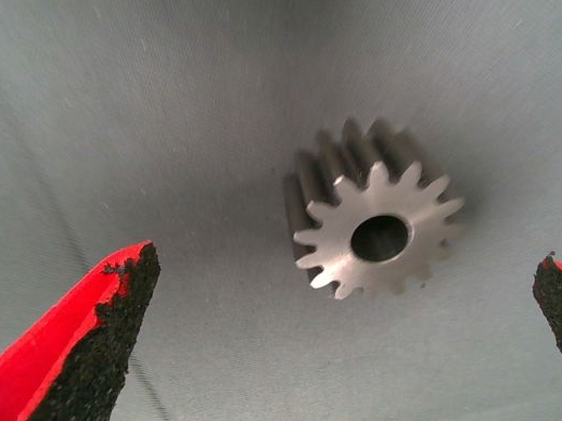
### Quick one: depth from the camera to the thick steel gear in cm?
From the lens, the thick steel gear is about 9.9 centimetres away.

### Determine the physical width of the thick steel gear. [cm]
The thick steel gear is approximately 4.1 centimetres in width.

